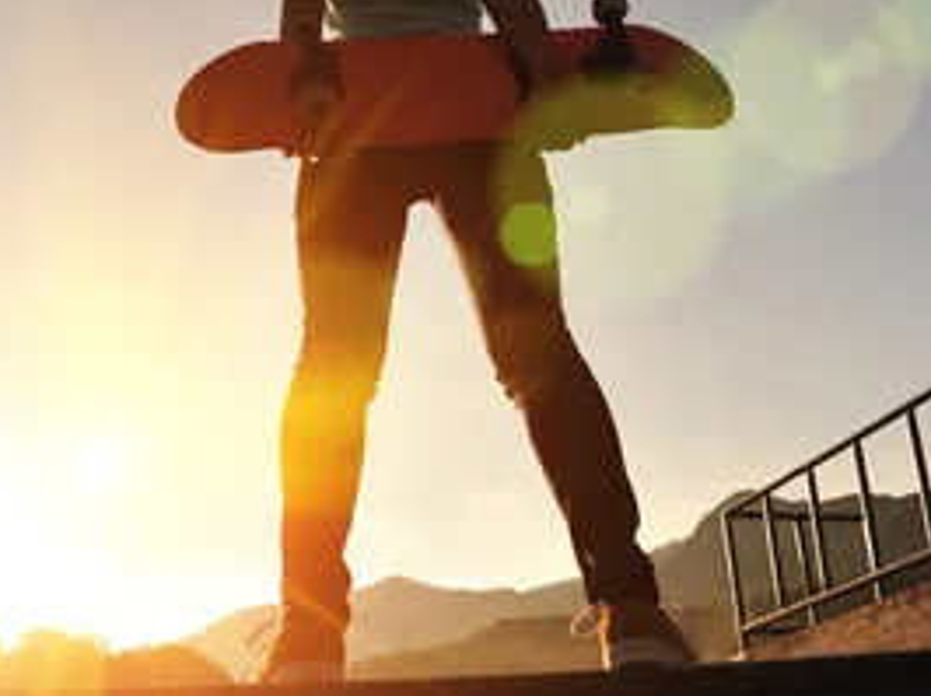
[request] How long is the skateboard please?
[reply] 81 cm
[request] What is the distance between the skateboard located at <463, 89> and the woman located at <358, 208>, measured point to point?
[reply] 23 cm
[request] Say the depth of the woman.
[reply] 218 cm
